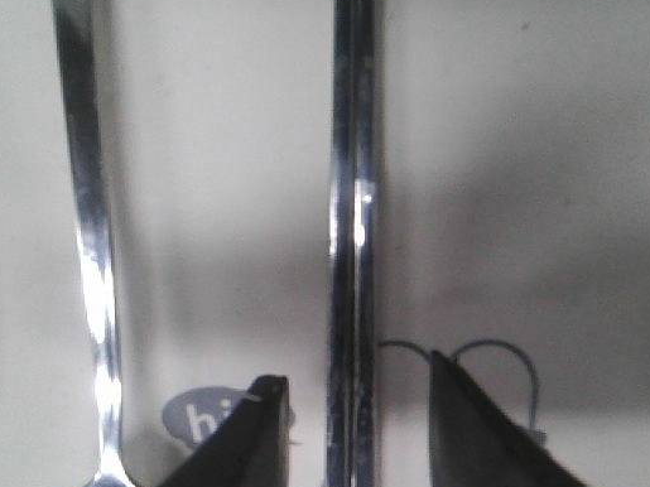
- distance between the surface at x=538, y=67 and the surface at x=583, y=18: 12 mm
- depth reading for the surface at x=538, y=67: 124 mm
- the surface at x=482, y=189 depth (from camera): 131 mm
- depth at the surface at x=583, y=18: 121 mm
